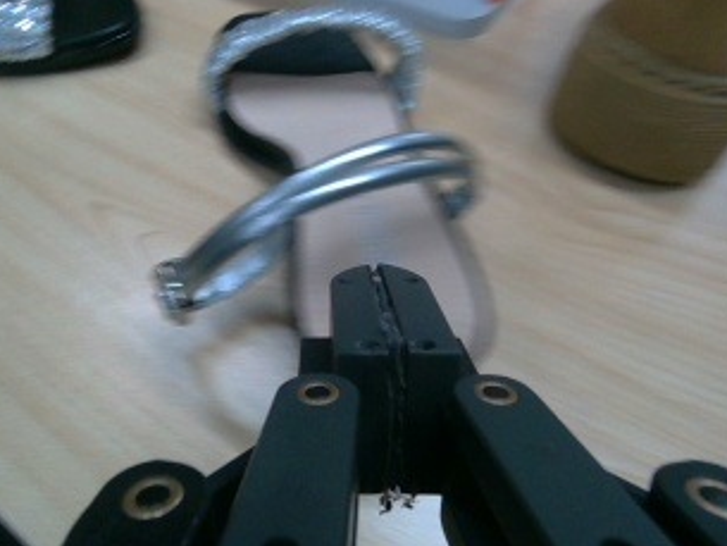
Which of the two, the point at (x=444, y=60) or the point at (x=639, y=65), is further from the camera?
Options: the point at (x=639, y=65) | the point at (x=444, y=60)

the point at (x=444, y=60)

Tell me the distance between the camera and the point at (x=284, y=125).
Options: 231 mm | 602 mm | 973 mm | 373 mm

231 mm

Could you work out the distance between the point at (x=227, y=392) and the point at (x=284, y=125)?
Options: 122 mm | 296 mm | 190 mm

122 mm

